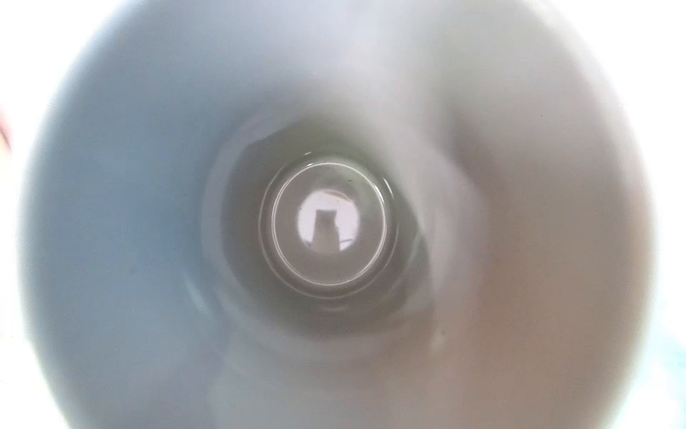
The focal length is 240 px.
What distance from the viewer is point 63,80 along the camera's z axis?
0.063 m

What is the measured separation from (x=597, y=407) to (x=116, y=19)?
0.509 ft

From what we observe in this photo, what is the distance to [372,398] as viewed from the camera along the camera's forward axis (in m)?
0.094

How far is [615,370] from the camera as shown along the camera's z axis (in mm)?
60

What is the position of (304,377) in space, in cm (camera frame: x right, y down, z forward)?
(-1.3, 6.7, 10.1)

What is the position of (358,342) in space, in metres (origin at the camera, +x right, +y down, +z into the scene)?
(0.012, 0.063, 0.121)

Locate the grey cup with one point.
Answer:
(326, 230)

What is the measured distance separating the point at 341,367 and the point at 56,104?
0.338 ft

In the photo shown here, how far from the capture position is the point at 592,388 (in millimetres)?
61

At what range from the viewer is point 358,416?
0.058 metres

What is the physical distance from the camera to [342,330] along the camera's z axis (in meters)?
0.129

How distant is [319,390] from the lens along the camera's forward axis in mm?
66

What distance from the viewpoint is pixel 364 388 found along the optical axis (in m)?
0.099
